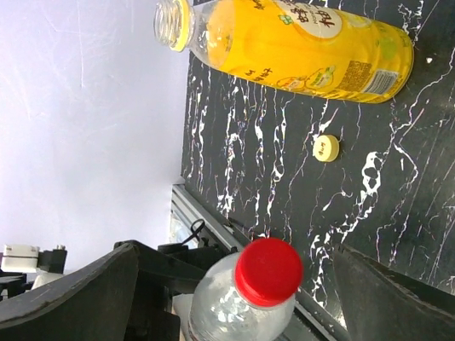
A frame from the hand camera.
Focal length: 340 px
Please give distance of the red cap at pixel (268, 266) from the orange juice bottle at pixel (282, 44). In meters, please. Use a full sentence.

The Euclidean distance from the red cap at pixel (268, 266) to the orange juice bottle at pixel (282, 44) measures 0.16 m.

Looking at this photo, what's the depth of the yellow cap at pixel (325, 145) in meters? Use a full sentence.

The z-distance from the camera to the yellow cap at pixel (325, 145) is 0.37 m.

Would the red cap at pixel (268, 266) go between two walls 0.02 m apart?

no

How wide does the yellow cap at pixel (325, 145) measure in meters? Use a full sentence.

A gripper closing on the yellow cap at pixel (325, 145) needs an opening of about 0.03 m.

